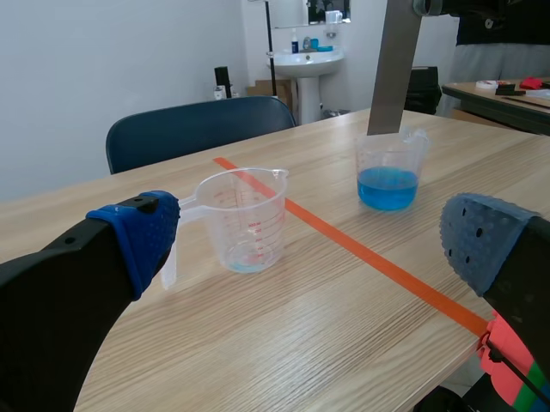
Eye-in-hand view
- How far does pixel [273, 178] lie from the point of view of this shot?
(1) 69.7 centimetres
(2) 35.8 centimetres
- (2) 35.8 centimetres
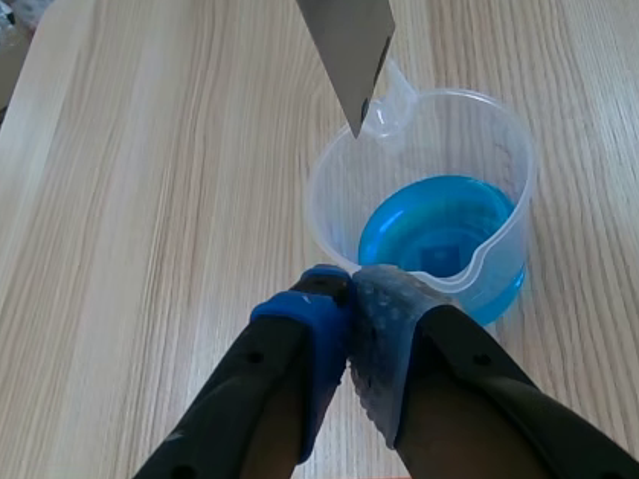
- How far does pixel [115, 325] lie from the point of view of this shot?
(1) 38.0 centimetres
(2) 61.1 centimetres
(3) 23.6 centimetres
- (1) 38.0 centimetres
